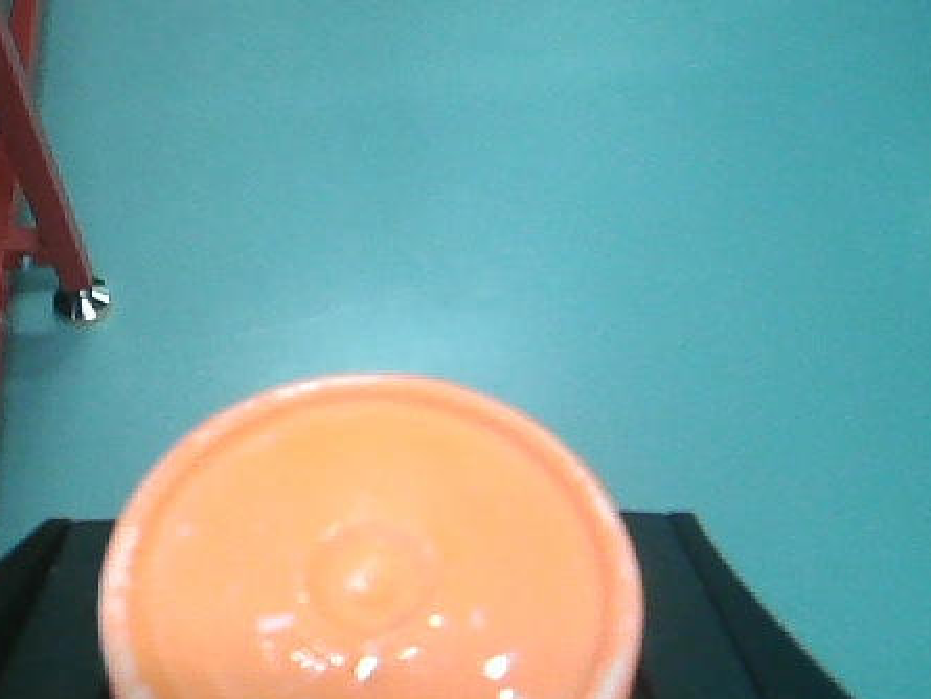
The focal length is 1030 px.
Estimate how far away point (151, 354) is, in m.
1.356
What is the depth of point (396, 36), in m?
1.702
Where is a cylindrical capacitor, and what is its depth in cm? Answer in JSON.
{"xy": [373, 597], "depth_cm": 10.4}
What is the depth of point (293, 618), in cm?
10.2
